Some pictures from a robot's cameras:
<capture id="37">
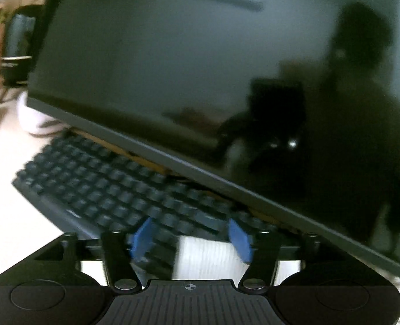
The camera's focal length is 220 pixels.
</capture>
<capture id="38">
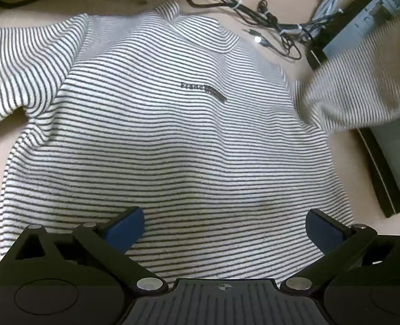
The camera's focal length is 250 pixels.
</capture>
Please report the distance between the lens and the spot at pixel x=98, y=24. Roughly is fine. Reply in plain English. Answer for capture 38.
Around 0.20 metres.
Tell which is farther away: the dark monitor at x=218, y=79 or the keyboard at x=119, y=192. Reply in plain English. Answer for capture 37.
The keyboard, I'd say.
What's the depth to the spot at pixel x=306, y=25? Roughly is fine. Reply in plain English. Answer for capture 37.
About 0.14 metres.
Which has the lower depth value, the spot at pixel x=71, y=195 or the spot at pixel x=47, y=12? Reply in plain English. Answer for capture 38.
The spot at pixel x=71, y=195, it seems.
